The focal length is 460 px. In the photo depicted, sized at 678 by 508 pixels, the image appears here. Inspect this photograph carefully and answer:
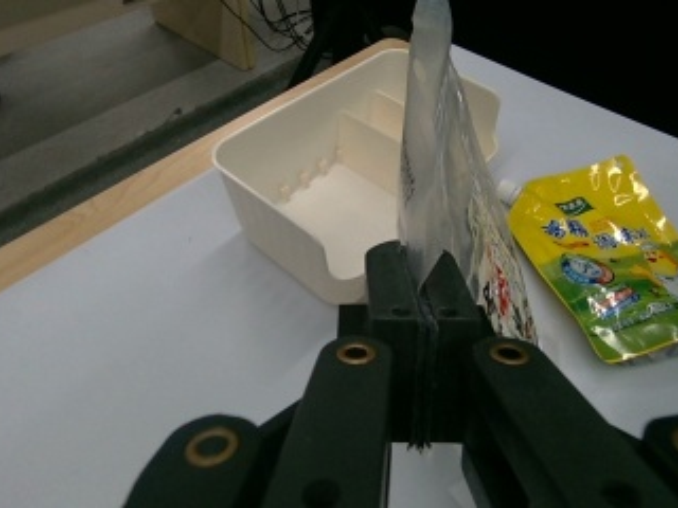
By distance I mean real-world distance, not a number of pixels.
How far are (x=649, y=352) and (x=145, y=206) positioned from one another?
43.5 cm

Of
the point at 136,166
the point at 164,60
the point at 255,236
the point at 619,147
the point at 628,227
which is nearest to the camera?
the point at 255,236

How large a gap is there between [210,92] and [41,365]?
1.471 metres

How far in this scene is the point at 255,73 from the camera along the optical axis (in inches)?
67.41

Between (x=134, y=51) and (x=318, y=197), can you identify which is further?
(x=134, y=51)

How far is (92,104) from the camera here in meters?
1.583

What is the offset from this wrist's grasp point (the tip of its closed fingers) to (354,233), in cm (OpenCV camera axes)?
(0.0, -2.4, 29.7)

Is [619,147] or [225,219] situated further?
[619,147]

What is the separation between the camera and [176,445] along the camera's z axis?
0.057 m

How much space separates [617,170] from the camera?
1.450ft

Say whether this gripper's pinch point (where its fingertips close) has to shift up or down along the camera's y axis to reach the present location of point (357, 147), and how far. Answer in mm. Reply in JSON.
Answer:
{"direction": "up", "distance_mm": 108}

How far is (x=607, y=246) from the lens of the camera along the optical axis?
391mm

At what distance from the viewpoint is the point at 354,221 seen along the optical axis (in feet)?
1.374

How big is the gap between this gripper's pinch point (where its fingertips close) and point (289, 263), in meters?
0.255

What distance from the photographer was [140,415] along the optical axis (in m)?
0.313

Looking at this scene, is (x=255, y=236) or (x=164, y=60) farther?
(x=164, y=60)

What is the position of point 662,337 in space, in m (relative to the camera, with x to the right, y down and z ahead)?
(0.231, 0.060, 0.317)

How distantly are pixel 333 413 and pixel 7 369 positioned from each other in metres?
0.367

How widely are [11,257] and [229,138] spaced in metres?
0.242

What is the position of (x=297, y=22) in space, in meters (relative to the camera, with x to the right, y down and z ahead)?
(-0.159, -0.903, 1.783)

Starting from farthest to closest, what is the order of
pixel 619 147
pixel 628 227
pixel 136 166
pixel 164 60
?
pixel 164 60 → pixel 136 166 → pixel 619 147 → pixel 628 227

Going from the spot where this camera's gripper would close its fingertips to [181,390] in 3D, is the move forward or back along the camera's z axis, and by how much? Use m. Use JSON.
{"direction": "forward", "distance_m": 0.212}

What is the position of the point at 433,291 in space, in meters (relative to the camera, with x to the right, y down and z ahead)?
(0.019, 0.007, 0.091)

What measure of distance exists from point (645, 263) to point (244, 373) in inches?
13.24

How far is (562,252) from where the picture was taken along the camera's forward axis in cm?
37.6

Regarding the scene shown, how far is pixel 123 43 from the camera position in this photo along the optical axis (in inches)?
72.34
